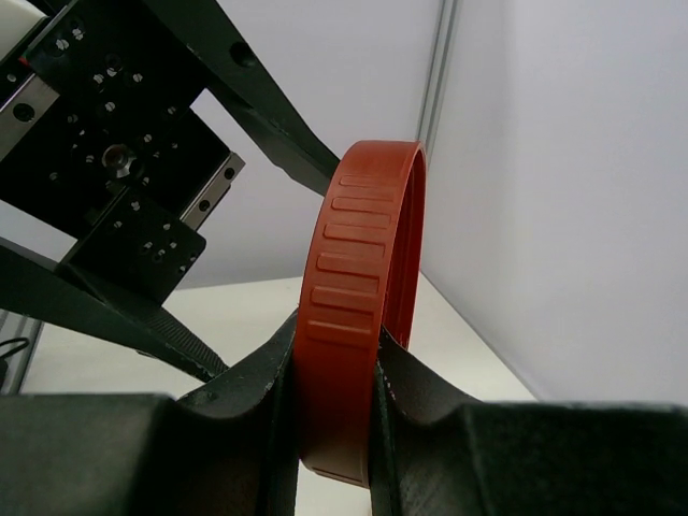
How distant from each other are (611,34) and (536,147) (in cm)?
16.0

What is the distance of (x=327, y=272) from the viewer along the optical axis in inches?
3.86

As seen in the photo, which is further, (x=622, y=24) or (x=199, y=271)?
(x=199, y=271)

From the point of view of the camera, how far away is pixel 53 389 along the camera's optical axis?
0.561 m

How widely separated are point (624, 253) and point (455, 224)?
13.36 inches

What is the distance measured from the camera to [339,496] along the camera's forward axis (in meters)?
0.476

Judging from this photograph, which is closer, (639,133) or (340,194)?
(340,194)

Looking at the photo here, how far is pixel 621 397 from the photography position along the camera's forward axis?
526mm

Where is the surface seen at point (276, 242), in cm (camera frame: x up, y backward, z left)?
(3.9, -87.2, 13.8)

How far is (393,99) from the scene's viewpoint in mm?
805

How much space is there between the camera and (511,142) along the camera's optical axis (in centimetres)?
65.9

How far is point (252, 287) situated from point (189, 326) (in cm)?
15.1

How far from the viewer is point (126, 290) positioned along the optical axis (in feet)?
0.586

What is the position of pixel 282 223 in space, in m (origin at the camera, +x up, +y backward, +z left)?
(0.078, -0.855, 0.125)

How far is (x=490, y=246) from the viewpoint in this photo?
2.387 ft

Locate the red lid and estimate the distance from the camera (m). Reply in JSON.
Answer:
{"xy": [360, 312], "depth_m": 0.095}

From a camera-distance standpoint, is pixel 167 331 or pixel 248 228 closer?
pixel 167 331

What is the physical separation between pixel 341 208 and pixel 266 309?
0.674 m
